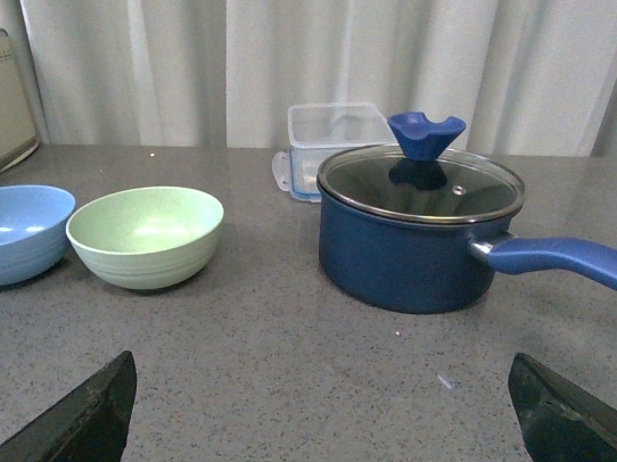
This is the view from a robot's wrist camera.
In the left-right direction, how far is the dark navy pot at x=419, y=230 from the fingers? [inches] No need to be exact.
4 inches right
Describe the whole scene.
A speckled grey surface holds a blue bowl and a pale green bowl on the left, and a dark blue pot with a glass lid on the right. A clear plastic container sits behind the pot, and a pale curtain hangs in the background. Two dark gripper fingers show at the bottom corners.
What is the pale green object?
A bowl
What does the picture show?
It shows a robot gripper's view of a tabletop with two bowls, a lidded blue pot and a clear plastic container in front of a pale curtain.
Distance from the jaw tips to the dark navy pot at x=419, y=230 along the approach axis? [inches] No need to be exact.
8 inches
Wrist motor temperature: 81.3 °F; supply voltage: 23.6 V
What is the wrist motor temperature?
81.3 °F
